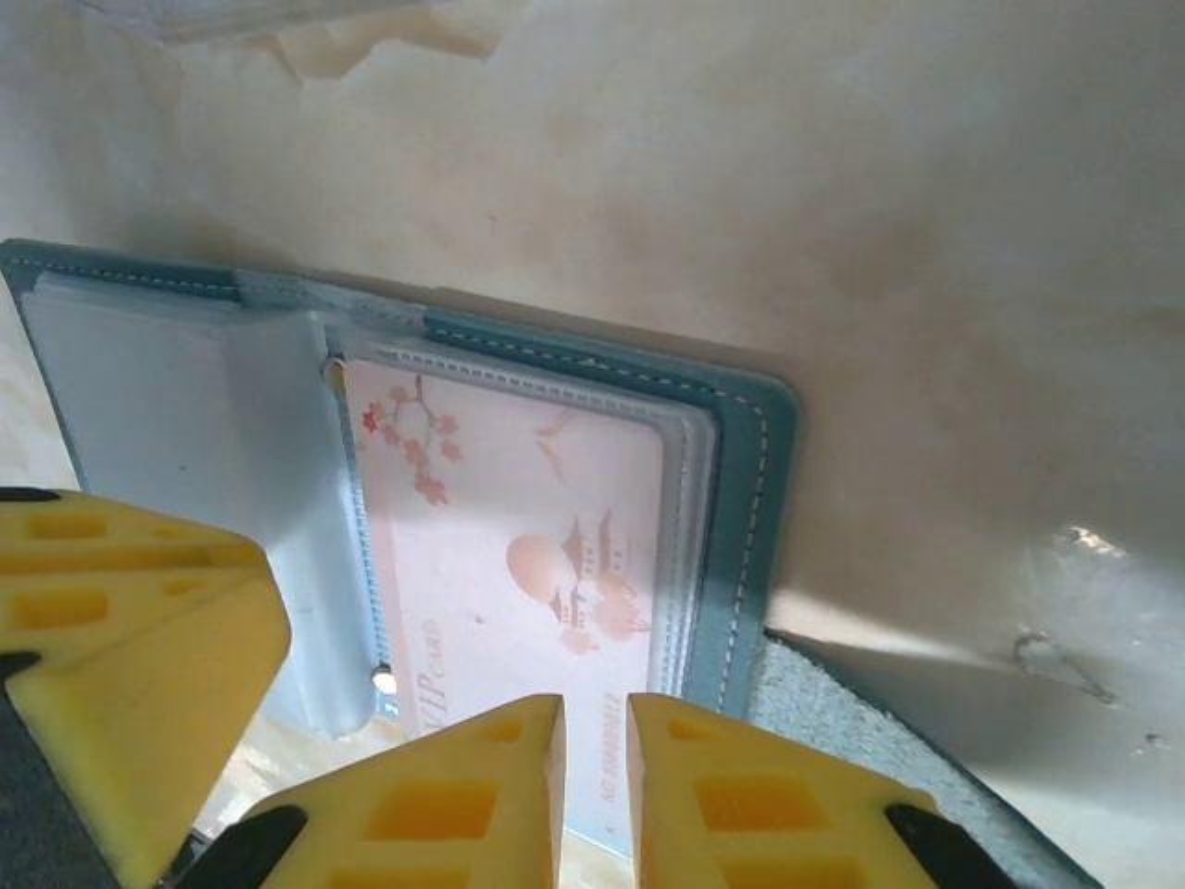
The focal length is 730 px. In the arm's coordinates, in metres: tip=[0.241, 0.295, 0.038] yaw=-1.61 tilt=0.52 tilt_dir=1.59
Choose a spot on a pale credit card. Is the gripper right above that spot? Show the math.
Pale credit card: pixel (515, 504)
Spot straight below the gripper: (664, 633)
Offset right in the image ≈ -0.025 m
Offset up in the image ≈ 0.016 m
Image right, in the arm's axes = (cos(yaw), sin(yaw)) = (cos(-1.61), sin(-1.61)) = (-0.039, -0.999)
Image up, in the arm's axes = (-sin(yaw), cos(yaw)) = (0.999, -0.039)
Move = offset right × image right + offset up × image up = -0.025 × (-0.039, -0.999) + 0.016 × (0.999, -0.039) = (0.017, 0.024) m
Target = tip + move = (0.241, 0.295) + (0.017, 0.024) = (0.258, 0.319) m
Distance to move = √(0.017² + 0.024²) = 0.029 m
Lined up (within 0.02 m)? 0.029 ≥ 0.02, so no
